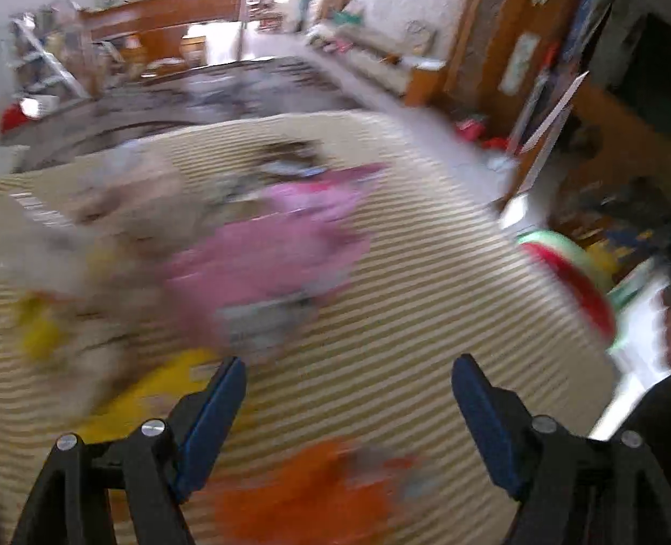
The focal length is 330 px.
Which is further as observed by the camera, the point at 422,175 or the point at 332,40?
the point at 332,40

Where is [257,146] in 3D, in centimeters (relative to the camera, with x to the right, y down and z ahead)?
(-10.4, -16.6, 40.6)

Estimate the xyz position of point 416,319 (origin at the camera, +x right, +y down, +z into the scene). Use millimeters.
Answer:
(70, 41, 276)

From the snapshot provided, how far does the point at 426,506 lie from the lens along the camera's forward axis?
0.579 ft

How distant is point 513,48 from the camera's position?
5.918ft

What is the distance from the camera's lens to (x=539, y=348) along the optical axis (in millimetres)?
271

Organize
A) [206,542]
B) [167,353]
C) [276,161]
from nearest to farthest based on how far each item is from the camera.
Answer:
[206,542], [167,353], [276,161]

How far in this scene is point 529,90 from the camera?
6.006 feet

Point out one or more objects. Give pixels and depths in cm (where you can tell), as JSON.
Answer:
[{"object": "crumpled orange plastic wrapper", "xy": [310, 506], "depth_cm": 16.4}, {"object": "striped-cloth bench", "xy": [407, 312], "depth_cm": 27.9}, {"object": "yellow carton", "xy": [154, 393]}]

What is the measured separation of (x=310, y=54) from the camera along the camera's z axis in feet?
10.300

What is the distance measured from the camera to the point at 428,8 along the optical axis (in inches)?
88.67

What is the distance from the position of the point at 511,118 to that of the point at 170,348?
2651 mm

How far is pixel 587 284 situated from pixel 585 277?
0.015m

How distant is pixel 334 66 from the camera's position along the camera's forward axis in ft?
9.627

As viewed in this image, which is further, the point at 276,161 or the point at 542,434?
the point at 276,161

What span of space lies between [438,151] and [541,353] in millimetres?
2079

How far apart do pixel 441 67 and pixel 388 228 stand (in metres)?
2.763

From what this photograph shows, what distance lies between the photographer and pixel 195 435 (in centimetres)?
7.5
